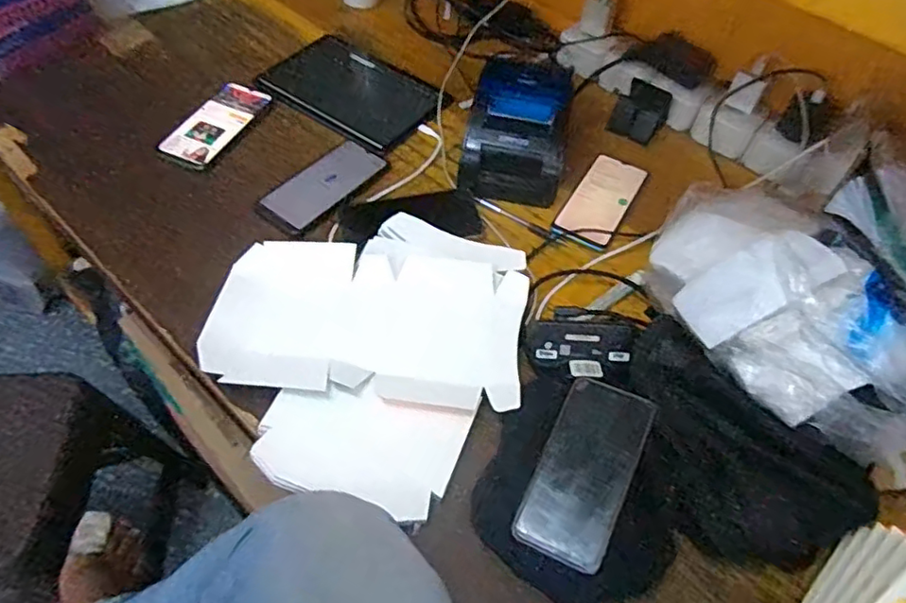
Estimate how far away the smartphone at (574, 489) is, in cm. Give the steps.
Edge pixels: (622, 389), (554, 561)
Real size parallel to the image plane ≈ 16.4 cm
Apparent size = √((622 − 554)² + (561 − 389)²) = 185 px
Focal length ≈ 610 px
Depth = focal length × real size / apparent size = 610 × 16.4 / 185 = 54.1 cm
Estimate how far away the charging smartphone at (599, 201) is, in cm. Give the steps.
Edge pixels: (621, 161), (575, 239)
Real size parallel to the image plane ≈ 11.7 cm
Apparent size = √((621 − 575)² + (239 − 161)²) = 91 px
Depth = focal length × real size / apparent size = 610 × 11.7 / 91 = 78.4 cm
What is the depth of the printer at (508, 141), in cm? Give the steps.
Edge pixels: (526, 59), (505, 201)
Real size parallel to the image plane ≈ 18.4 cm
Apparent size = √((526 − 505)² + (201 − 59)²) = 144 px
Depth = focal length × real size / apparent size = 610 × 18.4 / 144 = 77.9 cm
